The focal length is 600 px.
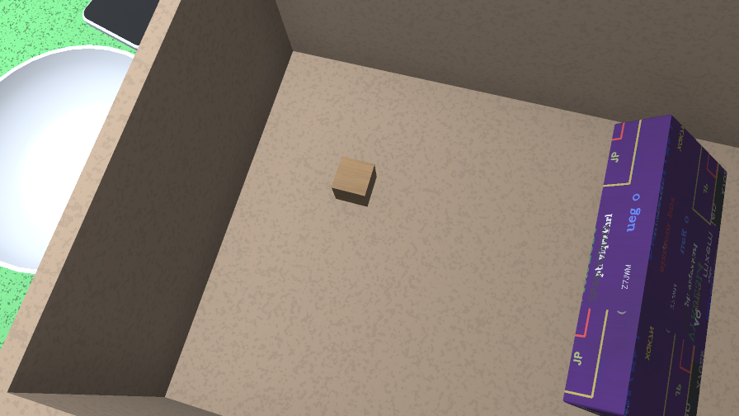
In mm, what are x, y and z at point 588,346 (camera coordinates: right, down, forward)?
(124, 78, 340)

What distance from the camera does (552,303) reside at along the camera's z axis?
411 mm

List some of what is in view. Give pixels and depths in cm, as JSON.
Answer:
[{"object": "cube", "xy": [354, 181], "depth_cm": 42.3}, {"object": "box", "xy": [648, 275], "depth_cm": 33.3}]

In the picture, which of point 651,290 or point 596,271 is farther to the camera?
point 596,271

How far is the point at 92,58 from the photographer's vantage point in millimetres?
463

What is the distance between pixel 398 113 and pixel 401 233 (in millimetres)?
95

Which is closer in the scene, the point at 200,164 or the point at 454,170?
the point at 200,164

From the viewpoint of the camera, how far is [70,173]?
1.533ft

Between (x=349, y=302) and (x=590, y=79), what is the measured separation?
0.736ft

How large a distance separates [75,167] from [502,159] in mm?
328

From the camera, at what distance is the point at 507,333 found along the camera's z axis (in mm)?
407

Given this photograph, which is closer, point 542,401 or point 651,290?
point 651,290

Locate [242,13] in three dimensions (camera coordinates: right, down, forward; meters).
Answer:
(-0.080, -0.123, 0.381)

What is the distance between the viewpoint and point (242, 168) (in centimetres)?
44.6

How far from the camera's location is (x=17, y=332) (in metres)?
0.260

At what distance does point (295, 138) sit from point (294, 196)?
4.8 cm

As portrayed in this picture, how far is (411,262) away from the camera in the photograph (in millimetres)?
427

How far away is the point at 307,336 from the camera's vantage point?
41.6 cm
